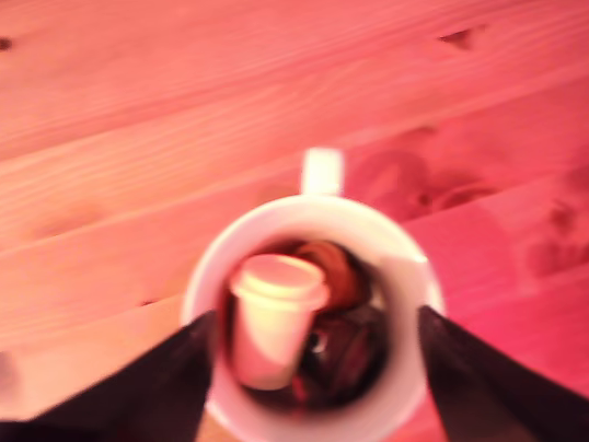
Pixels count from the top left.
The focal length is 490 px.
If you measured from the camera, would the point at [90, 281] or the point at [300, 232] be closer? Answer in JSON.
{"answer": "point at [300, 232]"}
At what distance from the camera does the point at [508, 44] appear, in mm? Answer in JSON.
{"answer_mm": 272}
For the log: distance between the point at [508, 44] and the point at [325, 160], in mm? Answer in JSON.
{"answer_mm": 157}
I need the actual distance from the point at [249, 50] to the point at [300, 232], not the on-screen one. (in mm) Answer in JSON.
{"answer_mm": 124}
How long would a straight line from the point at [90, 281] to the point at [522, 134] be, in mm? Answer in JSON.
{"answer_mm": 231}
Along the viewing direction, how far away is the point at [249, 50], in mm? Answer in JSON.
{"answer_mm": 271}
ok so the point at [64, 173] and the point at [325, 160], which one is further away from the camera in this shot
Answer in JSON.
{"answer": "point at [64, 173]"}
